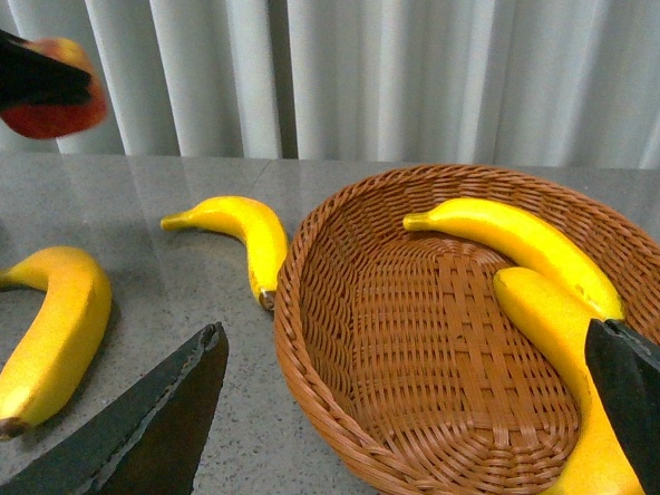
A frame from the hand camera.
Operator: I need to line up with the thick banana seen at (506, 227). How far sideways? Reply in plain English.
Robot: Roughly 4.6 inches to the right for the thick banana seen at (506, 227).
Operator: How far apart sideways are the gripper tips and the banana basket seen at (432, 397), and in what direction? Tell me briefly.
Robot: Roughly 1.4 inches to the right.
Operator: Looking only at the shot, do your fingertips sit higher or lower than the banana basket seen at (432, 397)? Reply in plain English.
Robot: In the shot, the fingertips appear higher than the banana basket seen at (432, 397).
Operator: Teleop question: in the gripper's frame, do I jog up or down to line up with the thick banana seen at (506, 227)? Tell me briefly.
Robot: It's down.
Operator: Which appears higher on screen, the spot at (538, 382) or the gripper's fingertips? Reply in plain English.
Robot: The gripper's fingertips are higher in the image.
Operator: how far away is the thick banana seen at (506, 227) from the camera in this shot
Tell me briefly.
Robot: It's roughly 14.7 inches from the lens.
